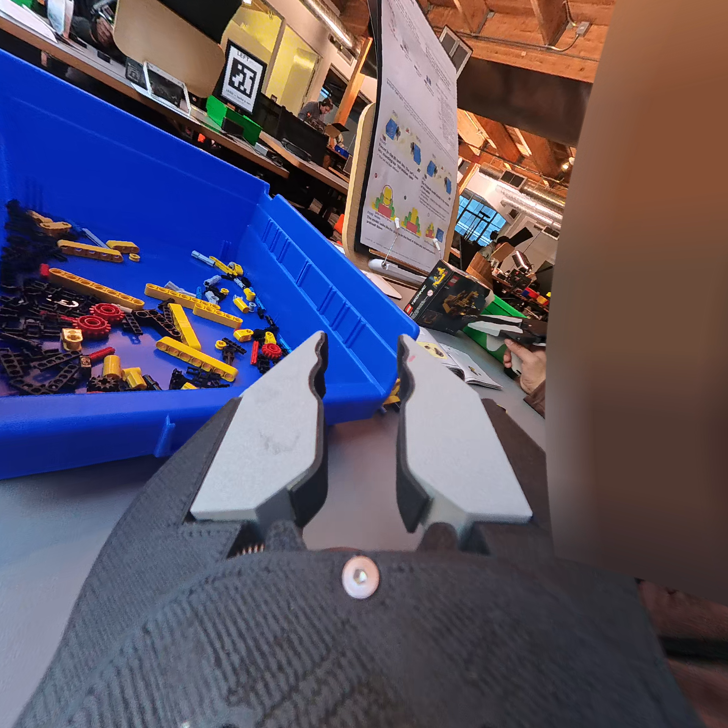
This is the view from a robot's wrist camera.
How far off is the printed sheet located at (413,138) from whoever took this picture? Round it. About 52 cm.
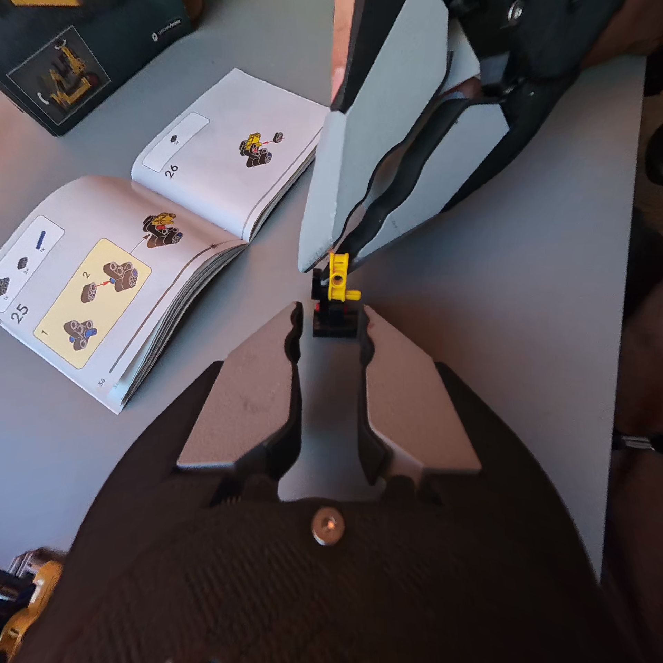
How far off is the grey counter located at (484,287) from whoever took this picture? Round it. About 16 cm.
